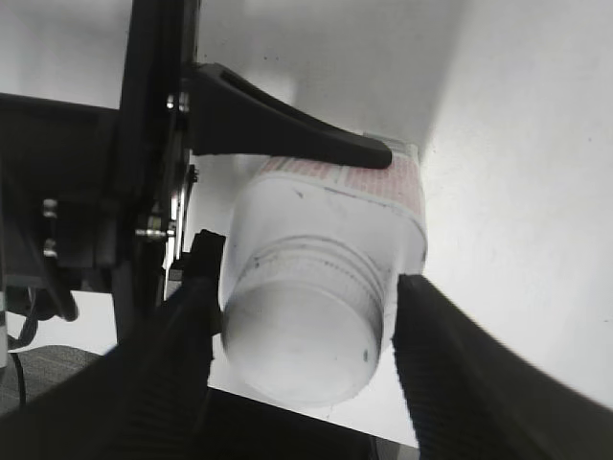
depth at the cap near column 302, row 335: 104 millimeters
